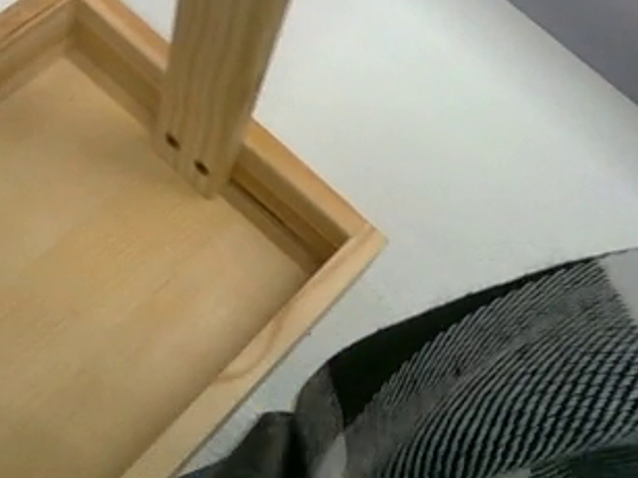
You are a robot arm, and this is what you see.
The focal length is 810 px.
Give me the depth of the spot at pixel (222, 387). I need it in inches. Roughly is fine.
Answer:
roughly 15 in
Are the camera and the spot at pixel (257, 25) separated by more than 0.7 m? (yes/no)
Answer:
no
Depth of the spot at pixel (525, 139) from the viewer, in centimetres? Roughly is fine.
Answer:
roughly 57 cm
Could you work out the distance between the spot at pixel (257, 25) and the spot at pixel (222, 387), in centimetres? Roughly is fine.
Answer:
roughly 17 cm
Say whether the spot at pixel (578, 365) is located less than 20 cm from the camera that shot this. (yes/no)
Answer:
yes
